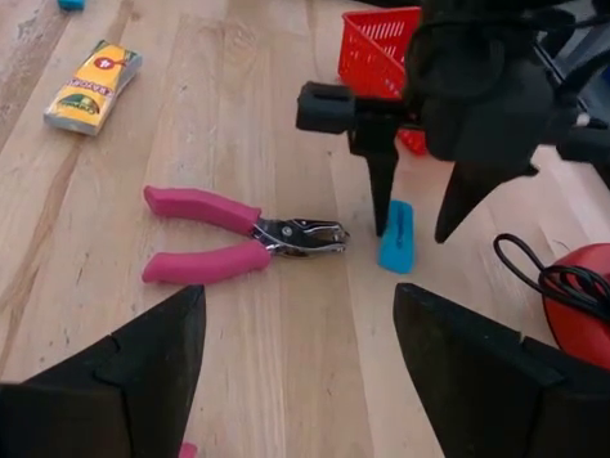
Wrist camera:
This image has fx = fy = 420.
If the blue block near (395, 252) were packed so it is in the same image column as the yellow packet near (81, 106), would that mean pushing it left?
A: no B: yes
B
Of the blue block near (395, 252) and the yellow packet near (81, 106), how many sit further left in the photo than the yellow packet near (81, 106): one or none?
A: one B: none
B
